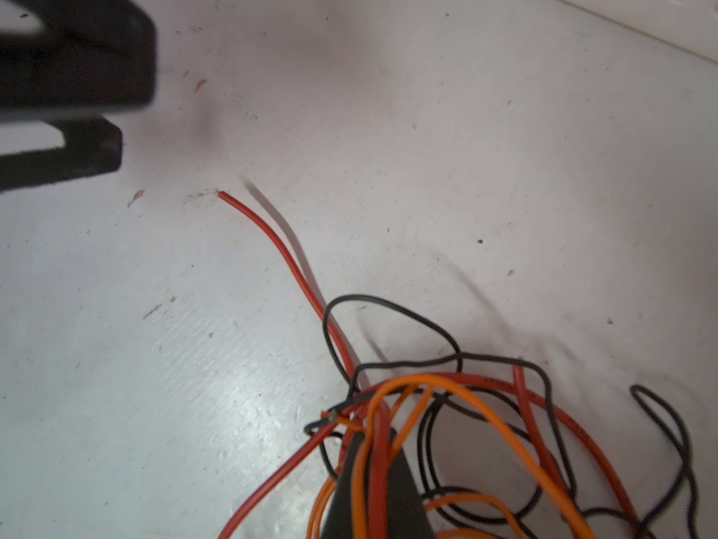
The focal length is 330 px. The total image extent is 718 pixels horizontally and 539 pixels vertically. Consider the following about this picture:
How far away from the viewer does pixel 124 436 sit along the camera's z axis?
0.149m

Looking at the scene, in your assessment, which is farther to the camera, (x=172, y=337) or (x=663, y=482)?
(x=172, y=337)

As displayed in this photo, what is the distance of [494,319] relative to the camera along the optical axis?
12.3 centimetres

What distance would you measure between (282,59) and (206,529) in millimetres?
197

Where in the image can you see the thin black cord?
(391, 306)

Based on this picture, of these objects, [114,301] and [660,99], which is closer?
[660,99]

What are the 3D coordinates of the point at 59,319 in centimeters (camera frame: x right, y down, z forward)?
(-14.5, 2.2, 16.7)

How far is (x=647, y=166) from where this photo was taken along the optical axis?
12.0cm

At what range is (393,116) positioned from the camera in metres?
0.147

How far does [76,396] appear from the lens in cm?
15.8

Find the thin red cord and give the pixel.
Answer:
[293,265]

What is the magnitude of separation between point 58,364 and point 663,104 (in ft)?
0.921

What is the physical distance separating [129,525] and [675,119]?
0.857 ft

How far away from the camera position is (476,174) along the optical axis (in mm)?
134

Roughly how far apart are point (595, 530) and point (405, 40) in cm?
19.2

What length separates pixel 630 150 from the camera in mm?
122

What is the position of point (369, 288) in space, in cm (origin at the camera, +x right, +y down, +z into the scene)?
(0.4, 0.7, 13.6)

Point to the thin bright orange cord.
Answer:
(494, 414)

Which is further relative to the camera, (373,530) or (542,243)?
(542,243)

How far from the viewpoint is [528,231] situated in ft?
0.412
